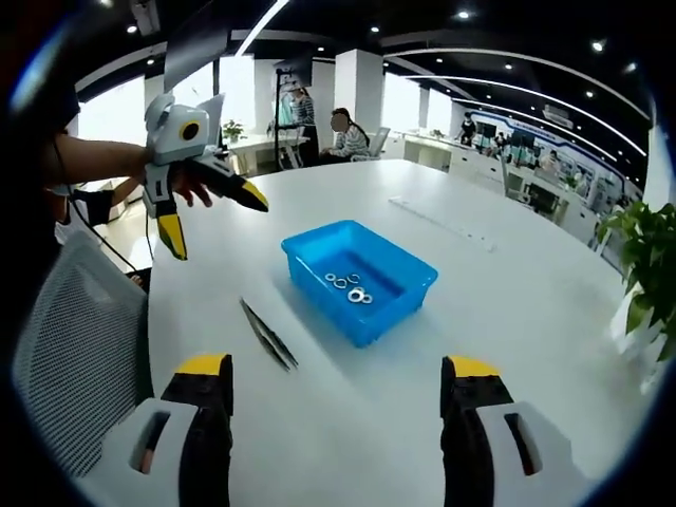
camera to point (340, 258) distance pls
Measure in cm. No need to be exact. Around 34 centimetres.
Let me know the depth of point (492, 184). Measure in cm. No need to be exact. It's about 194 centimetres away.
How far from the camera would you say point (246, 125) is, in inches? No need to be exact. Looks like 130 inches.
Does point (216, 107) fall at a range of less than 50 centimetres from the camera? No
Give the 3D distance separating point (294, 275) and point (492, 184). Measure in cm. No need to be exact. That's roughly 254 centimetres.
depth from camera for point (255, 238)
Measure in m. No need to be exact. 0.39 metres or so.
